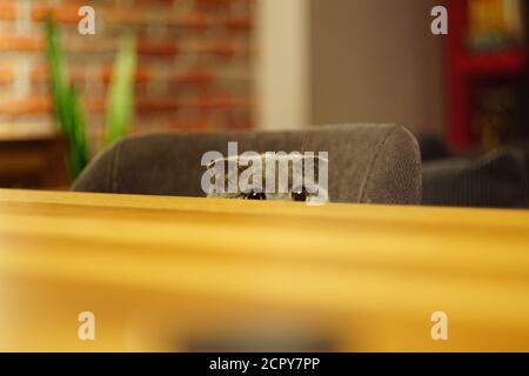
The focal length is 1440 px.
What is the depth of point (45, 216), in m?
1.14
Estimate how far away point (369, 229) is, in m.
1.07
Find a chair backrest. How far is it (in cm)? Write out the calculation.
Pixel: (345, 145)
Edges: (86, 168), (420, 161)
Apparent size = √((420 − 86)² + (168 − 161)²) = 334 px
True size ≈ 39.2 cm
Depth = focal length × true size ÷ apparent size = 1440 × 39.2 ÷ 334 = 169.0 cm
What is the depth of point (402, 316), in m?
1.06
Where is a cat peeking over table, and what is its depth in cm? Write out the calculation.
Pixel: (267, 176)
Edges: (203, 174), (327, 178)
Apparent size = √((327 − 203)² + (178 − 174)²) = 124 px
True size ≈ 12.7 cm
Depth = focal length × true size ÷ apparent size = 1440 × 12.7 ÷ 124 = 147.5 cm
